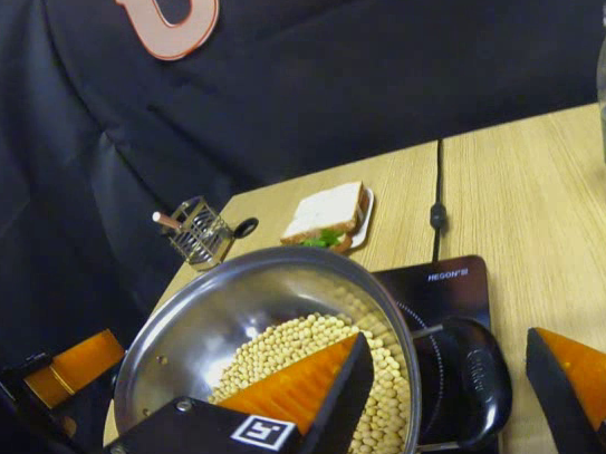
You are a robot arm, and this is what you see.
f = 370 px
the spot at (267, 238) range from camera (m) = 0.602
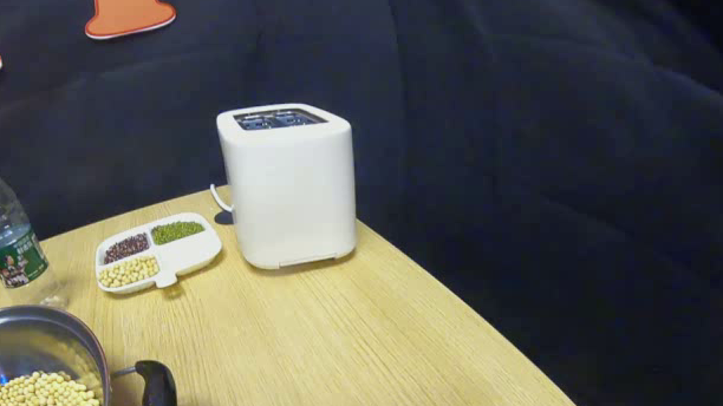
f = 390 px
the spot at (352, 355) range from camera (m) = 0.267
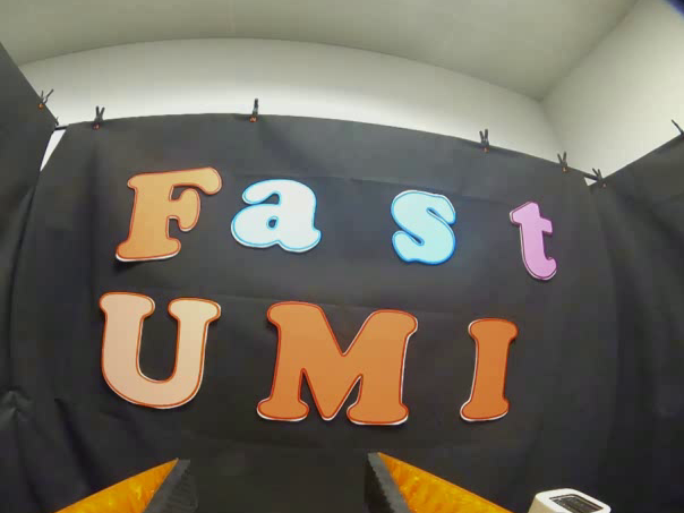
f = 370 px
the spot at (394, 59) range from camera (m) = 1.932
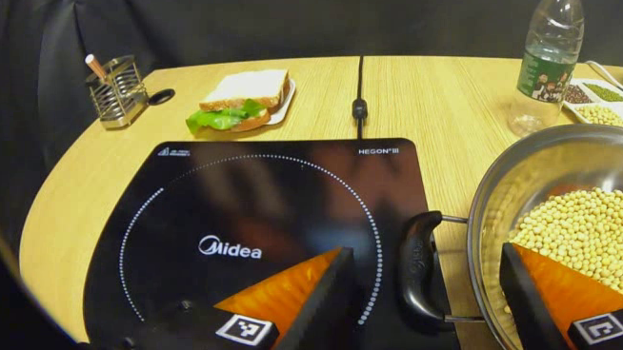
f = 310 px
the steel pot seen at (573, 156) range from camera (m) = 0.191
